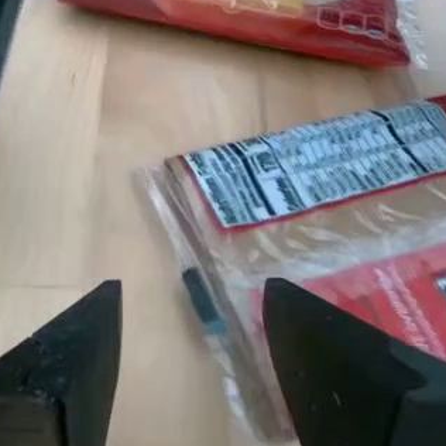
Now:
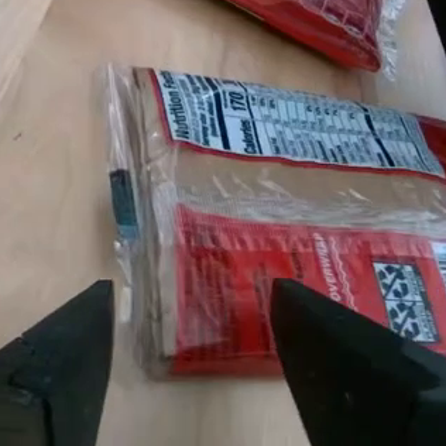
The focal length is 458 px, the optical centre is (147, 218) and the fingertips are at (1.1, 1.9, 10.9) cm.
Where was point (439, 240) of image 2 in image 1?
out of view
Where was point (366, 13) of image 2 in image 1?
[383, 10]
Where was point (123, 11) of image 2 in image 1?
[163, 82]
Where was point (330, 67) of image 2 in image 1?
[362, 71]
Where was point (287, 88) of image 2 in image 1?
[312, 121]
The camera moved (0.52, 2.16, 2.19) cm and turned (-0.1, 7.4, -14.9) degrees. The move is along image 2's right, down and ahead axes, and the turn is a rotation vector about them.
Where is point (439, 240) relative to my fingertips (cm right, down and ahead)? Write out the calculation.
Same point in image 1: out of view, so can't triangulate
Estimated depth ≈ 14.5 cm
Right of the camera ≈ 9.4 cm
Down from the camera ≈ 0.7 cm
From the fingertips = (right, down, depth) − fingertips = (9.4, 0.7, 14.5) − (1.1, 1.9, 10.9) = (8.3, -1.2, 3.6) cm
Would closing now pinch that exact spot? no
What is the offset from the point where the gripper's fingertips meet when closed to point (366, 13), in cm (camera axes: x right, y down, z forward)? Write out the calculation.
Same point in image 1: (383, 10)
Lens distortion: small
With the camera's turn undone = (383, 10) rotated by (0.1, -7.4, 14.9) degrees = (355, 78)
Parallax in y = 78 − 13 = 65 px
Pixels from centre = 78 − 218 = -140 px
Depth = (focal length × move down − pixels from centre × move ahead) / parallax = (458 × 2.16 − (-140) × 2.19) / 65 = (989.28 − (-306.6)) / 65 = 1295.88 / 65 = 19.9 cm
Right of the camera = (x − centre x) × depth / focal length = (366 − 147) × 19.9 / 458 = 9.5 cm
Down from the camera = (y − centre y) × depth / focal length = (13 − 218) × 19.9 / 458 = -8.9 cm
From the fingertips = (right, down, depth) − fingertips = (9.5, -8.9, 19.9) − (1.1, 1.9, 10.9) = (8.4, -10.8, 9.0) cm
Would closing now pinch that exact spot? no
